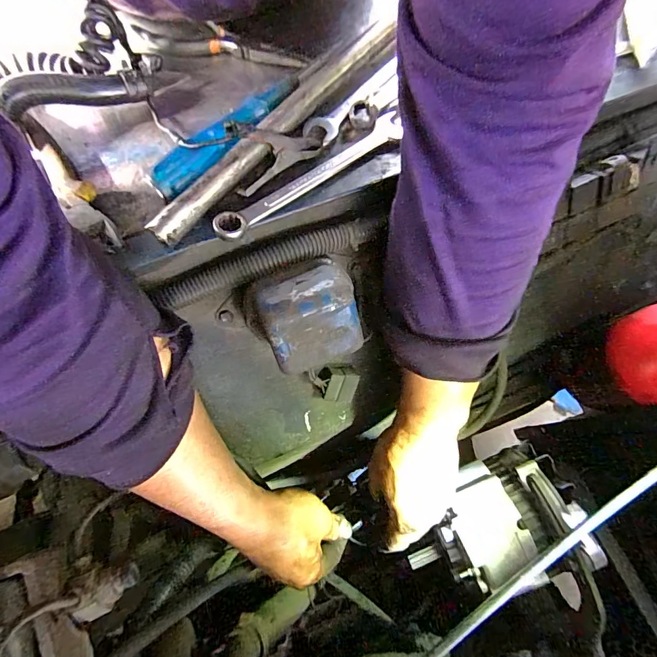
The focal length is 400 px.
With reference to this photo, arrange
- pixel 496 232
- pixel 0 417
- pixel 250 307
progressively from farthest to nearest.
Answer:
1. pixel 250 307
2. pixel 496 232
3. pixel 0 417

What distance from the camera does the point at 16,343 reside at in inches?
7.64

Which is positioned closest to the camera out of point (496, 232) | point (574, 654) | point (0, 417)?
point (0, 417)

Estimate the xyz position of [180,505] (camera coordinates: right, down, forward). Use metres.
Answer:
(-0.104, 0.124, 0.284)

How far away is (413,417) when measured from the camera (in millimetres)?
345

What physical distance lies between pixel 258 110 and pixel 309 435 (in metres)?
0.29

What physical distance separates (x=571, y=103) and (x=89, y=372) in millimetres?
276

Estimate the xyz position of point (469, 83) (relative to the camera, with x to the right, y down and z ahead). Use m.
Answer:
(0.065, -0.114, 0.188)

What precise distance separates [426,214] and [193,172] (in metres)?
0.16

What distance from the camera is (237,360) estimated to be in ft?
1.15

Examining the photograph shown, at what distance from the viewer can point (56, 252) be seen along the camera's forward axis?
0.21 m

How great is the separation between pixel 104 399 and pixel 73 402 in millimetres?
15

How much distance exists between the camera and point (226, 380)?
35.7 cm

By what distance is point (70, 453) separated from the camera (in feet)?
0.74

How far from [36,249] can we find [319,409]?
0.887 ft

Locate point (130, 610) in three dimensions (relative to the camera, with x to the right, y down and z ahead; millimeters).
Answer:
(-151, 215, 308)

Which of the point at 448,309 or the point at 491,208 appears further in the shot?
the point at 448,309

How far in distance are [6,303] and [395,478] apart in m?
0.31

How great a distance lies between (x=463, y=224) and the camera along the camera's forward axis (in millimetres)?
237

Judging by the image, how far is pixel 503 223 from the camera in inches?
9.19

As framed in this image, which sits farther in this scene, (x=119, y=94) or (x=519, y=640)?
(x=519, y=640)

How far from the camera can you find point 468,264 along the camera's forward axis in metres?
0.25
